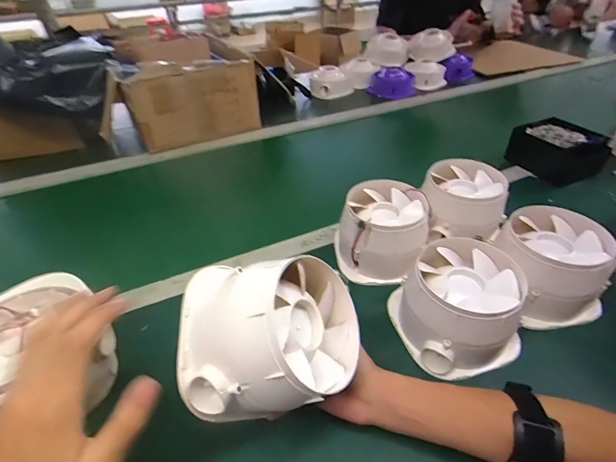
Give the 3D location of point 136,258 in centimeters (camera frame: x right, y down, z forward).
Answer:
(-60.5, 9.8, 121.1)

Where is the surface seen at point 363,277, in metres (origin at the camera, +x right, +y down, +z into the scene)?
(0.080, 0.068, 0.499)

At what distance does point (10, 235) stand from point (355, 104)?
3.485 ft

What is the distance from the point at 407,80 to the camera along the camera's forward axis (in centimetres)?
104.5

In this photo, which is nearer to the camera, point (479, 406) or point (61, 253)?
point (479, 406)

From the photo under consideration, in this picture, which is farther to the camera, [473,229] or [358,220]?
[473,229]

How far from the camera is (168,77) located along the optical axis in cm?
72.9

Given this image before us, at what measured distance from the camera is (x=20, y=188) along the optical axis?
76.2 cm

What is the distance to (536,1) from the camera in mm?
1481

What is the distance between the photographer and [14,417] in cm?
21.4

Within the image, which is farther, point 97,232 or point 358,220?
point 97,232

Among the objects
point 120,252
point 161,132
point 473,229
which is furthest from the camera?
point 120,252

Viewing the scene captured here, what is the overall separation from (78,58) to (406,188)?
706mm

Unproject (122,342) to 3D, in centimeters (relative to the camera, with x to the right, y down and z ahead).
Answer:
(-23.4, 14.1, 43.3)

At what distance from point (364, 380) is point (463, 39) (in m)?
1.345

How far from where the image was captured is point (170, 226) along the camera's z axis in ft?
3.967

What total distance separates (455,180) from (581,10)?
1.312m

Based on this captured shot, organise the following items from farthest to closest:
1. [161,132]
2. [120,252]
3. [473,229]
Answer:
[120,252] → [161,132] → [473,229]

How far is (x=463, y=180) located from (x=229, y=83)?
0.547 metres

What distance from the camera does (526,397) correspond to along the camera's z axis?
1.035ft

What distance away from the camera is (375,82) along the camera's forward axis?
107.2cm

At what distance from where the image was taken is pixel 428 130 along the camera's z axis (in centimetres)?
126.1

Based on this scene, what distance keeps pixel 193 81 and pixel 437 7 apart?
1017 mm
